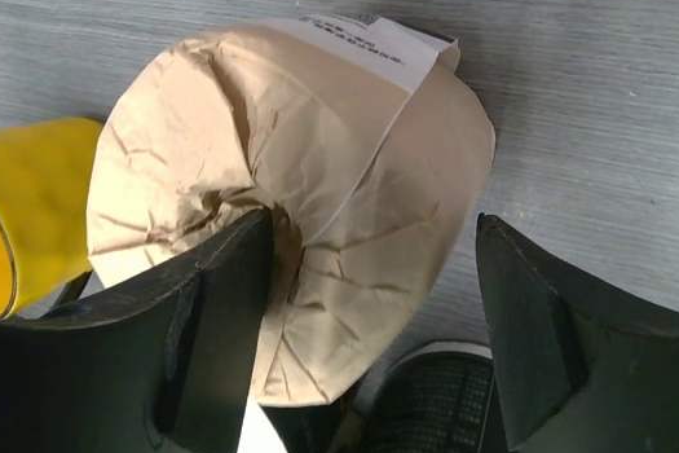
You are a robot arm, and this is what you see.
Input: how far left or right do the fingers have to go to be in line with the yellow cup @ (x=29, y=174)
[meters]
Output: Left by 0.159 m
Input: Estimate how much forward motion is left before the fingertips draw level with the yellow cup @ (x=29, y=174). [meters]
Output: About 0.062 m
